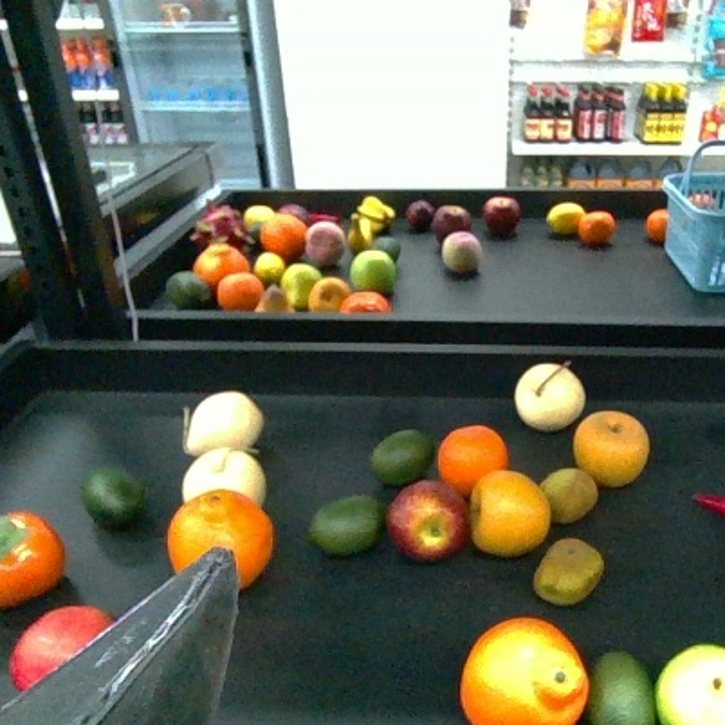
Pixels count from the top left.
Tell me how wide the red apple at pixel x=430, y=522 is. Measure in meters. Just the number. 0.079
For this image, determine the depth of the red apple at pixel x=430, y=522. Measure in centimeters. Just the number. 68.6
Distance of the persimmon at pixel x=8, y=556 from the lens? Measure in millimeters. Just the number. 637
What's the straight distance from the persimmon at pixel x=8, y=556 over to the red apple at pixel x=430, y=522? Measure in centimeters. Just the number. 38.0
